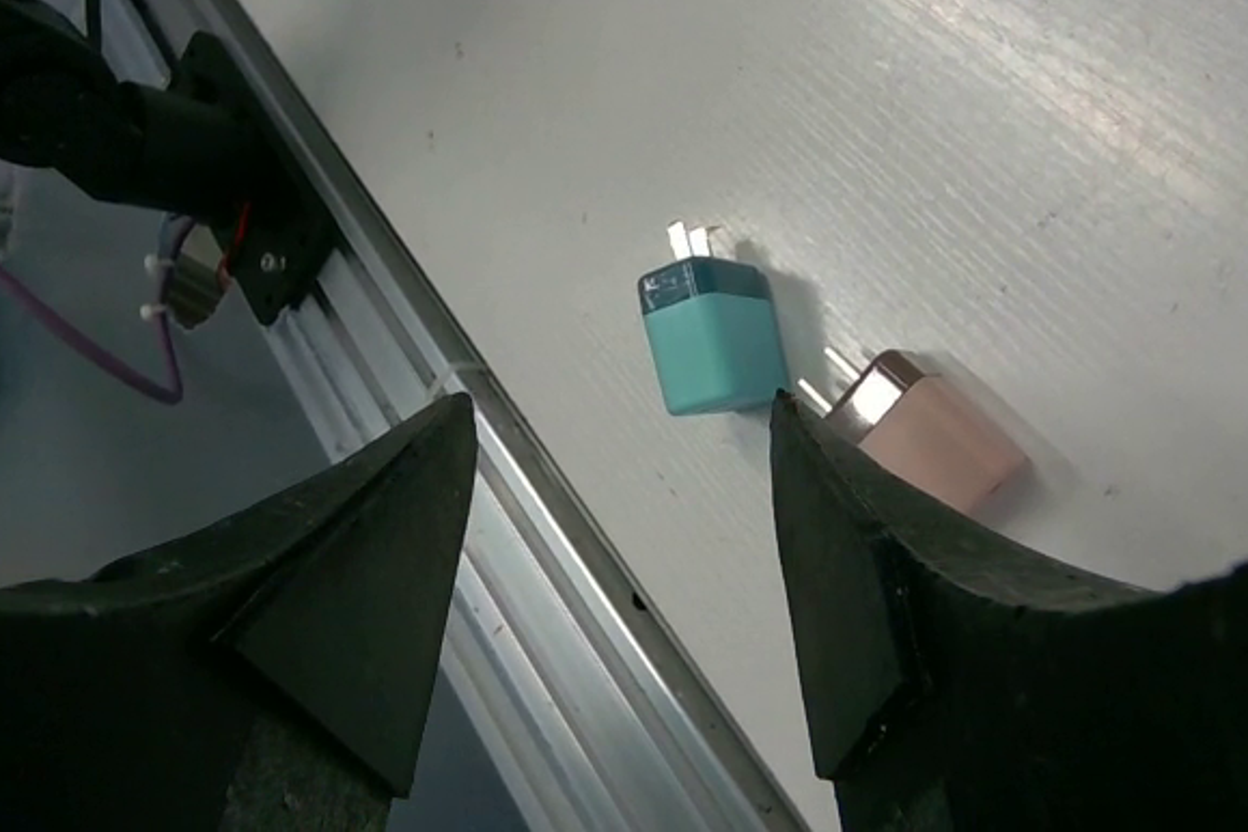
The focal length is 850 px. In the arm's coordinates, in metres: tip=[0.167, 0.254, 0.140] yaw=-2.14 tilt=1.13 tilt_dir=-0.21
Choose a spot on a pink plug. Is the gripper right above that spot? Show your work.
Pink plug: pixel (934, 438)
Spot straight below the gripper: (857, 417)
Offset right in the image ≈ 0.020 m
Offset up in the image ≈ -0.006 m
Image right, in the arm's axes = (cos(yaw), sin(yaw)) = (cos(-2.14), sin(-2.14)) = (-0.539, -0.842)
Image up, in the arm's axes = (-sin(yaw), cos(yaw)) = (0.842, -0.539)
Move = offset right × image right + offset up × image up = 0.020 × (-0.539, -0.842) + (-0.006) × (0.842, -0.539) = (-0.016, -0.014) m
Goal = tip + move = (0.167, 0.254) + (-0.016, -0.014) = (0.151, 0.240) m
Distance to move = √((-0.016)² + (-0.014)²) = 0.021 m
Lined up (within 0.02 m)? 0.021 ≥ 0.02, so no
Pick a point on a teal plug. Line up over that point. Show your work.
Teal plug: pixel (712, 337)
Spot straight below the gripper: (857, 417)
Offset right in the image ≈ -0.037 m
Offset up in the image ≈ 0.023 m
Image right, in the arm's axes = (cos(yaw), sin(yaw)) = (cos(-2.14), sin(-2.14)) = (-0.539, -0.842)
Image up, in the arm's axes = (-sin(yaw), cos(yaw)) = (0.842, -0.539)
Move = offset right × image right + offset up × image up = -0.037 × (-0.539, -0.842) + 0.023 × (0.842, -0.539) = (0.039, 0.019) m
Goal = tip + move = (0.167, 0.254) + (0.039, 0.019) = (0.206, 0.273) m
Distance to move = √(0.039² + 0.019²) = 0.043 m
Lined up before moving (within 0.02 m)? 0.043 ≥ 0.02, so no
